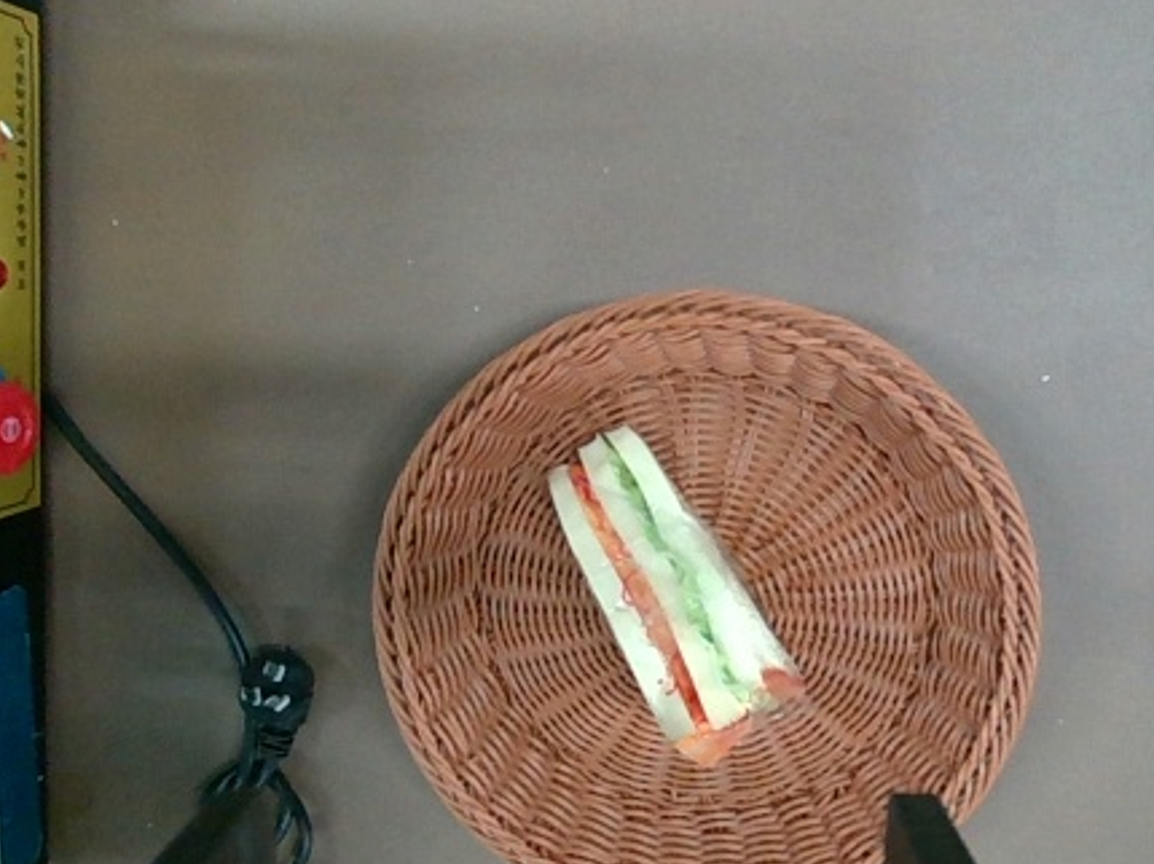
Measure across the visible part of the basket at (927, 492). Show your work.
Physical size ≈ 29.2 cm
Edge pixels: (449, 804), (961, 409)
Size in pixels = √((961 - 449)² + (804 - 409)²) = 647 px
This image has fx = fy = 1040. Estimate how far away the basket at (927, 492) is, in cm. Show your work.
Distance from the camera = focal length × physical size / size in pixels = 1040 × 29.2 / 647 = 46.9 cm
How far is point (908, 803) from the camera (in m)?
0.140
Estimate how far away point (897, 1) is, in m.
0.456
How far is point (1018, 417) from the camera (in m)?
0.485
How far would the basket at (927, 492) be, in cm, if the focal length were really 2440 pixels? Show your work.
Distance from the camera = focal length × physical size / size in pixels = 2440 × 29.2 / 647 = 110.1 cm
